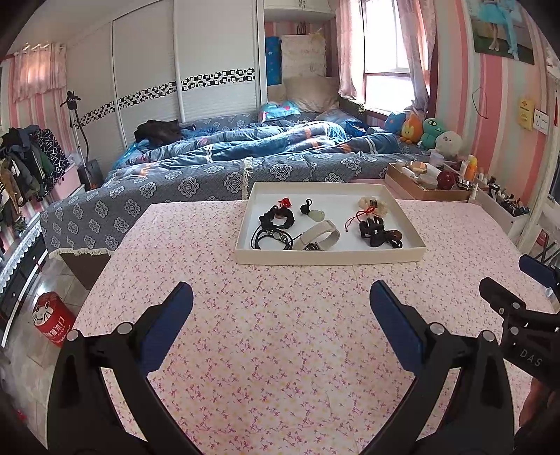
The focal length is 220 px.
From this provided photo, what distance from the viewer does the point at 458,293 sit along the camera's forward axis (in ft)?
0.860

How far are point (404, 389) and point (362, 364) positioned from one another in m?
0.067

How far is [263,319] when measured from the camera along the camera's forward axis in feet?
0.873

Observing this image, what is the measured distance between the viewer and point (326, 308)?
276 mm

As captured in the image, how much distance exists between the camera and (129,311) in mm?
259

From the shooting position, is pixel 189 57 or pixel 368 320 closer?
pixel 368 320

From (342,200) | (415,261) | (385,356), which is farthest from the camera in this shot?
(342,200)

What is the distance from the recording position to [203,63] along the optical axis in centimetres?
189.1

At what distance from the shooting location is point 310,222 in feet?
1.425

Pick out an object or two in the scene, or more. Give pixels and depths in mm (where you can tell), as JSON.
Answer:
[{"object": "pale watch band", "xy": [320, 236]}, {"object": "jade pendant", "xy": [315, 214], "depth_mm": 443}, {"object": "black hair clip", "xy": [376, 229], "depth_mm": 369}, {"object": "red cord", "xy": [357, 215]}, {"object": "red can", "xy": [52, 319]}, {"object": "pink floral tablecloth", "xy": [265, 336], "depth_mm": 246}]

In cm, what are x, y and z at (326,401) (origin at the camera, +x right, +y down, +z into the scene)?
(5.1, 19.3, 17.3)

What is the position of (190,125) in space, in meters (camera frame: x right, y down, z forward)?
(-0.989, -1.095, 2.090)

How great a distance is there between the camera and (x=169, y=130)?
186.3 cm

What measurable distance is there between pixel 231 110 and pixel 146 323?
2659 millimetres

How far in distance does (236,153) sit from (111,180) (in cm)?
99.9

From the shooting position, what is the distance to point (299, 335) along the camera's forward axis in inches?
9.66

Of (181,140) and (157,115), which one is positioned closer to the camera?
(181,140)

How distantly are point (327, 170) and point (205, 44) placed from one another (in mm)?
2351
